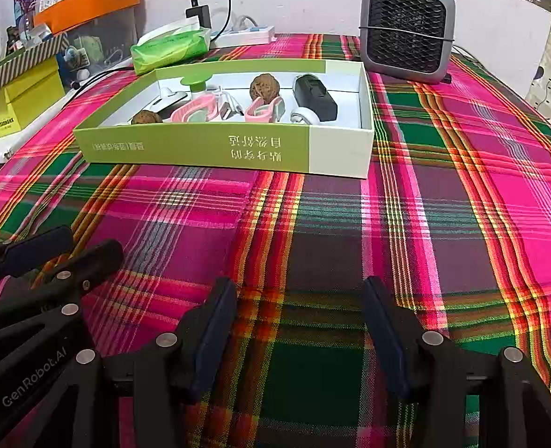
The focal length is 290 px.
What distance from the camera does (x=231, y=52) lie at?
434mm

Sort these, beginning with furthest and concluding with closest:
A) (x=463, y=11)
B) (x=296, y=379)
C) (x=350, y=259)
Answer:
(x=463, y=11), (x=350, y=259), (x=296, y=379)

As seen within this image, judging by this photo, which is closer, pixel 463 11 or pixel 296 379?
pixel 296 379

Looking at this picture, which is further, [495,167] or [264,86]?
[264,86]

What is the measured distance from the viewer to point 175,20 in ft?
1.849

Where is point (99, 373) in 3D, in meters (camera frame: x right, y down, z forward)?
(-0.049, 0.041, 0.060)

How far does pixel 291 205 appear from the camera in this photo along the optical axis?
166mm

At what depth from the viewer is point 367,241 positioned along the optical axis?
144 mm

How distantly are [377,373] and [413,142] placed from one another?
0.178 metres

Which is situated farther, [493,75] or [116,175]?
[493,75]

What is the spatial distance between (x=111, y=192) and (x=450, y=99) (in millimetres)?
354

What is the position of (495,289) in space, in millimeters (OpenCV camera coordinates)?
(111, 35, 112)

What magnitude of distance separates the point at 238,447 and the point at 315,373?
0.141 feet

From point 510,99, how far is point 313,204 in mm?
379

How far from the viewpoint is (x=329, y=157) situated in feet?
0.552

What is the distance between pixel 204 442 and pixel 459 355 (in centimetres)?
9.4

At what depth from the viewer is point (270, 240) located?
0.149 metres

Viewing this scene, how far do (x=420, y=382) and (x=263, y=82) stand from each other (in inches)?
9.83

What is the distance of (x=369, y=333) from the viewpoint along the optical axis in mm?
101

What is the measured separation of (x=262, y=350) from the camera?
110 mm

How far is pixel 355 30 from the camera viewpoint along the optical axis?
20.13 inches

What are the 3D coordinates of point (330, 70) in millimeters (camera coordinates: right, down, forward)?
(53, -154, 255)

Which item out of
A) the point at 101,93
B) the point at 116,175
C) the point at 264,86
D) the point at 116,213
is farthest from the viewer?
the point at 101,93
